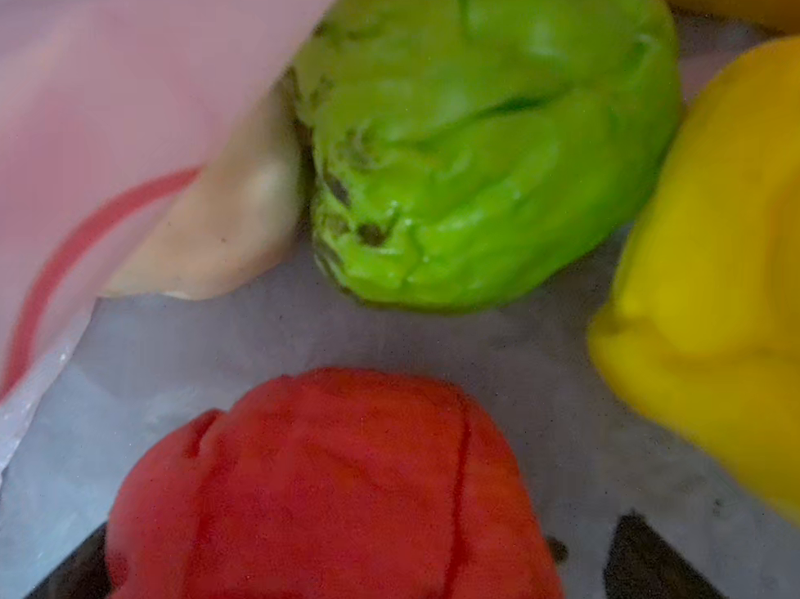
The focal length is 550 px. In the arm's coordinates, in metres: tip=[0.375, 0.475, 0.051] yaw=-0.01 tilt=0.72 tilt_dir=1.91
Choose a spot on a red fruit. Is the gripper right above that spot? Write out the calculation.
Red fruit: pixel (326, 571)
Going straight down, the gripper lands at: (356, 557)
Gap right in the picture: about 0.001 m
Gap up in the picture: about 0.003 m
Picture right, in the arm's axes = (cos(yaw), sin(yaw)) = (cos(-0.01), sin(-0.01)) = (1.000, -0.010)
Picture up, in the arm's axes = (-sin(yaw), cos(yaw)) = (0.010, 1.000)
Move = gap right * picture right + gap up * picture up = 0.001 * (1.000, -0.010) + 0.003 * (0.010, 1.000) = (0.001, 0.003) m
Goal = tip + move = (0.375, 0.475) + (0.001, 0.003) = (0.376, 0.478) m
Length of the move = sqrt(0.001^2 + 0.003^2) = 0.003 m
Lined up (within 0.02 m)? 0.003 < 0.02, so yes
